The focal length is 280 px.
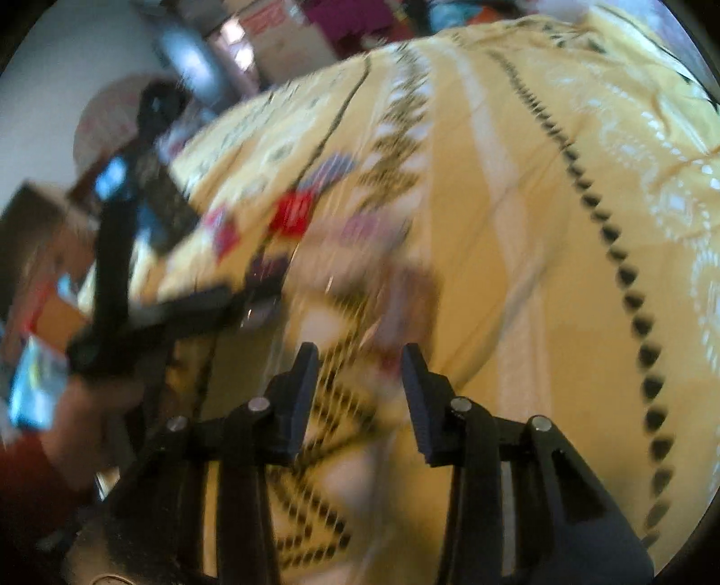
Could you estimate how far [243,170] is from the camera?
44.2 cm

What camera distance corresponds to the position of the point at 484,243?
17.7cm

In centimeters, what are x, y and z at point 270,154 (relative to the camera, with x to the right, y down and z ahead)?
(-15.2, -23.6, 44.0)

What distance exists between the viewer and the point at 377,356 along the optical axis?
16.4 centimetres

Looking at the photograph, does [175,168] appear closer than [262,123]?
No

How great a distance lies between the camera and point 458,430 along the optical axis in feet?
0.231

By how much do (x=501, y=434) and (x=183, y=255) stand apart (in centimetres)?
40.7

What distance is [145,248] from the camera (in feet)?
1.457

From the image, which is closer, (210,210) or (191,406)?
(191,406)

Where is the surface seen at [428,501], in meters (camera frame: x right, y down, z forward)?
(0.036, 0.107, 0.103)

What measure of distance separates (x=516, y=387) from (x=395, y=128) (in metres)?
0.343

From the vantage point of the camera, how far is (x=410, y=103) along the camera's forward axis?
364 mm

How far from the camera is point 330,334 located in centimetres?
18.7

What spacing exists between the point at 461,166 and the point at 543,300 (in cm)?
16.3

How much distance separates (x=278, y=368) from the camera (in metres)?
0.187

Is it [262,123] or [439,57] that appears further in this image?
[262,123]

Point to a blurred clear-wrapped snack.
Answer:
(405,306)

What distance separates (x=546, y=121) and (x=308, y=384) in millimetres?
360
